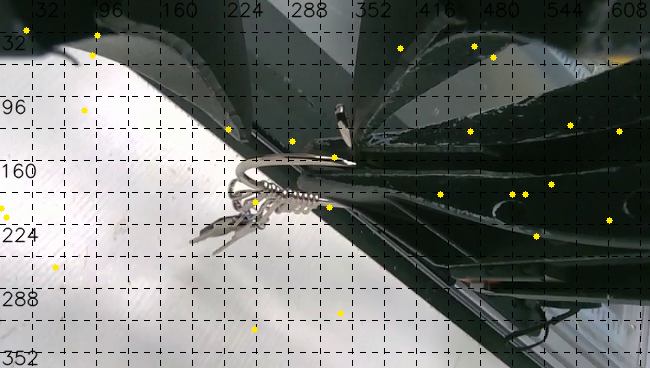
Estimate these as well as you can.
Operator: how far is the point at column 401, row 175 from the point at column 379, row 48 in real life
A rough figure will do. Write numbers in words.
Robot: seven centimetres
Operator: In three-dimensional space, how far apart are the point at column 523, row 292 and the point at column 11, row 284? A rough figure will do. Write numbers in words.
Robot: thirty-two centimetres
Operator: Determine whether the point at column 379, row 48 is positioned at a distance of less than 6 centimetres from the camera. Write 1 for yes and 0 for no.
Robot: 0
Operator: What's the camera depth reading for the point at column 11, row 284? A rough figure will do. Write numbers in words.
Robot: twenty-seven centimetres
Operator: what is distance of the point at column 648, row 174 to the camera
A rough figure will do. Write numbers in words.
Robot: eleven centimetres
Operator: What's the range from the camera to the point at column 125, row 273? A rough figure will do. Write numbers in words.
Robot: thirty-one centimetres
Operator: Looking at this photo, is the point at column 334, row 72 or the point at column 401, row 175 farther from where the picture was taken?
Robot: the point at column 334, row 72
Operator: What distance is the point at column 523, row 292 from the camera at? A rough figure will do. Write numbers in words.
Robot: seventeen centimetres
